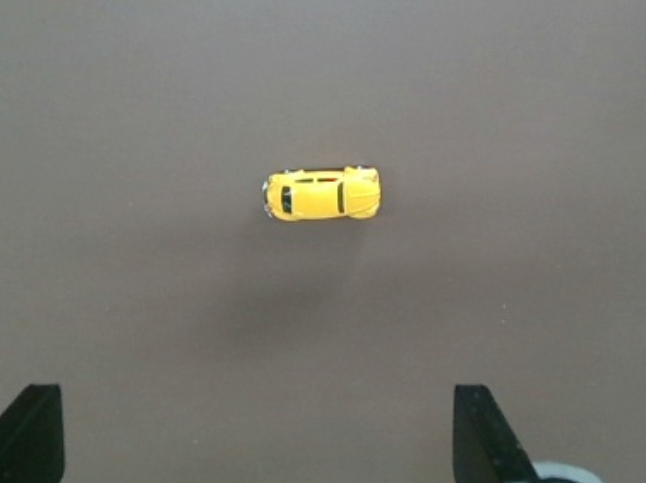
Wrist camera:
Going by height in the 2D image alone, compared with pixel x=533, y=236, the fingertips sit lower.
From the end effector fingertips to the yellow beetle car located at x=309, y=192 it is 44 cm.
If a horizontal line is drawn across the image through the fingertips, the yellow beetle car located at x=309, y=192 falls above it.
